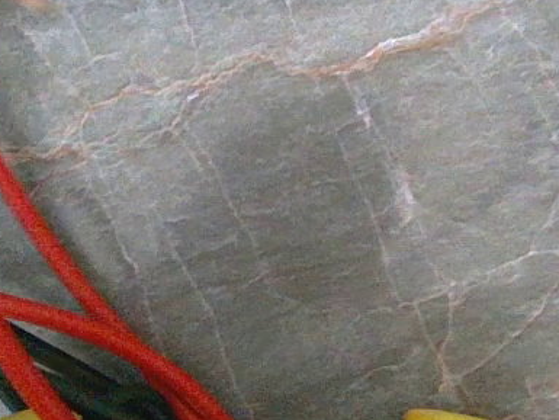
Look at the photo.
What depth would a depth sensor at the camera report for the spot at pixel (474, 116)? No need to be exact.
9 cm
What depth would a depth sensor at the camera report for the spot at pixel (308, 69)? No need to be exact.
9 cm
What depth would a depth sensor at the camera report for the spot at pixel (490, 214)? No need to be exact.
9 cm
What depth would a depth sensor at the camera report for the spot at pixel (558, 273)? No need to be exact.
9 cm
